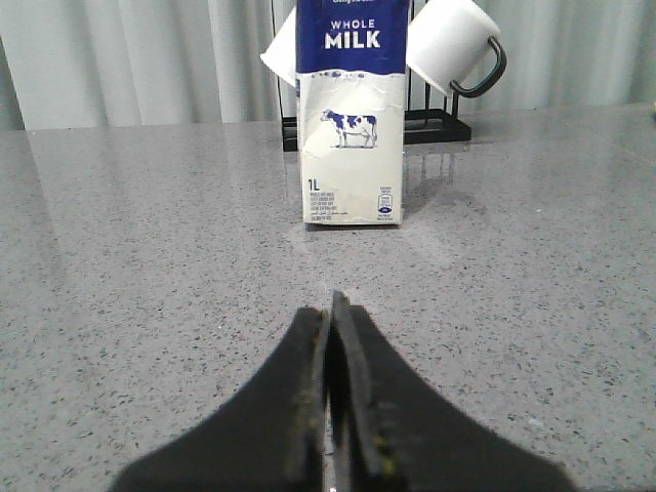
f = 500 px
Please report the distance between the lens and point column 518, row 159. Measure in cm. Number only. 52.1
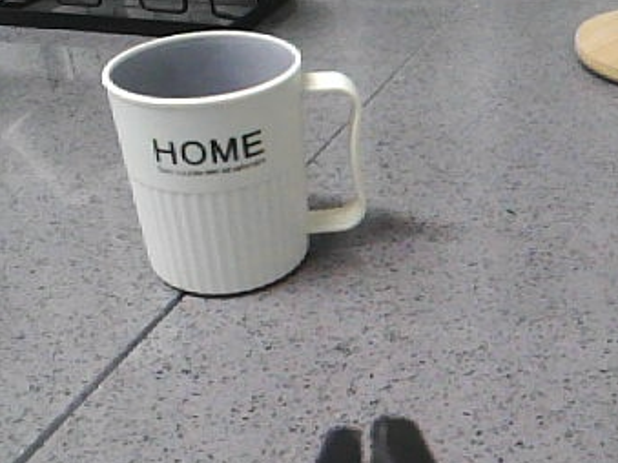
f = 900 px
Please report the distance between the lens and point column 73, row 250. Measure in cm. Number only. 44.8
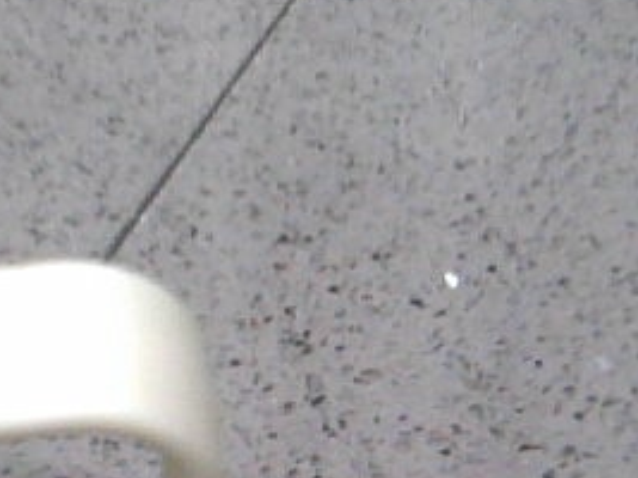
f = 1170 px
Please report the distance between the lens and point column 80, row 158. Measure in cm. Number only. 24.4
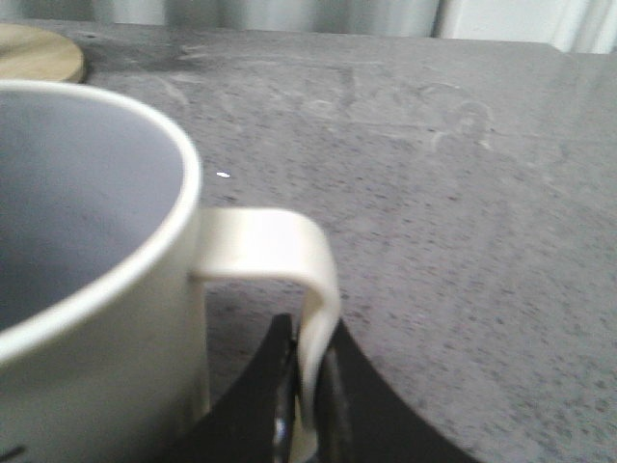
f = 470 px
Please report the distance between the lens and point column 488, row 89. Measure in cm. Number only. 39.2
